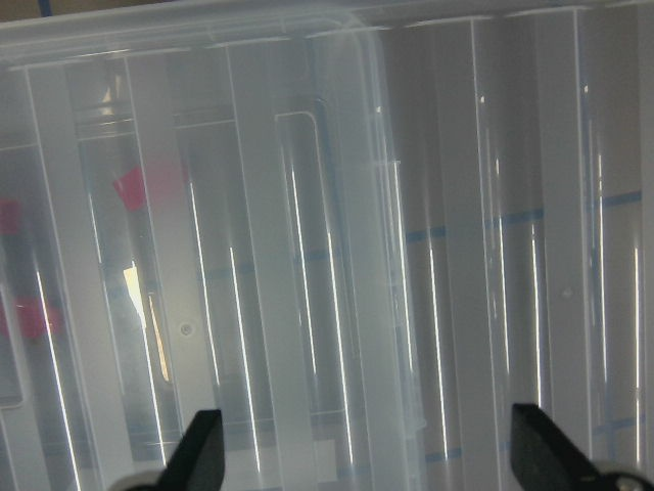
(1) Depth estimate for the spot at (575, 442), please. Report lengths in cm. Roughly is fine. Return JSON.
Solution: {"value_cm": 49}
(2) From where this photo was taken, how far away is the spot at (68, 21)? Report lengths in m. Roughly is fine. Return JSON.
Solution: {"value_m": 0.28}
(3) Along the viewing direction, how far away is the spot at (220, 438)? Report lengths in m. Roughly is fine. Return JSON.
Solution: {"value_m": 0.14}
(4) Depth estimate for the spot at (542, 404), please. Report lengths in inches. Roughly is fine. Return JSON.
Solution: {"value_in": 19}
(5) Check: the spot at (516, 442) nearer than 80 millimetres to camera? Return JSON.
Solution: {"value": false}
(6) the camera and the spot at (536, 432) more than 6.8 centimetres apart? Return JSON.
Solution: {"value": true}
